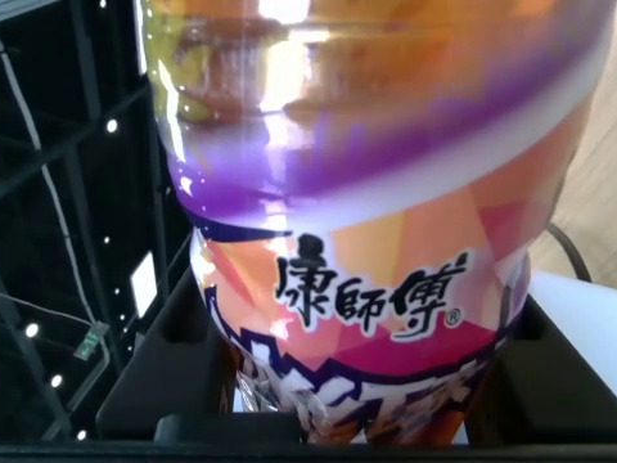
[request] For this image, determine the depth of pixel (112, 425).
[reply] 0.067 m, roughly.
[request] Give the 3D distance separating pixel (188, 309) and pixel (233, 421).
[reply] About 0.030 m.
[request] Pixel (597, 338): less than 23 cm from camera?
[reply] Yep
